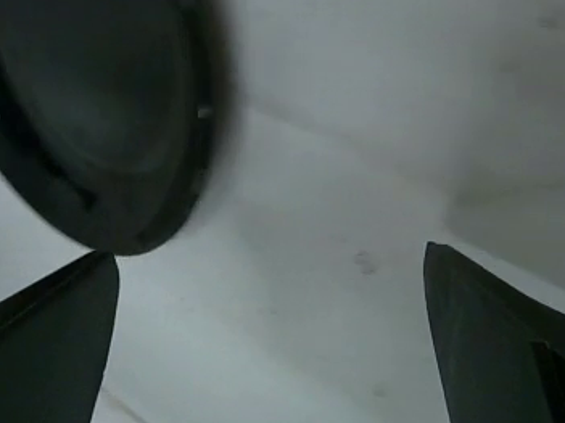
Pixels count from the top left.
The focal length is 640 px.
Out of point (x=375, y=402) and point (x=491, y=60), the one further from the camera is point (x=375, y=402).
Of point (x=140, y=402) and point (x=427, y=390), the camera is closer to point (x=427, y=390).
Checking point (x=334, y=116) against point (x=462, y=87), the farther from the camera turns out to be point (x=334, y=116).
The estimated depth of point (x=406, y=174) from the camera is 6.2 in.
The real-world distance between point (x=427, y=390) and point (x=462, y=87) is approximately 3.6 in.
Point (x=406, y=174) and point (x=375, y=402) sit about 3.2 in from each other.
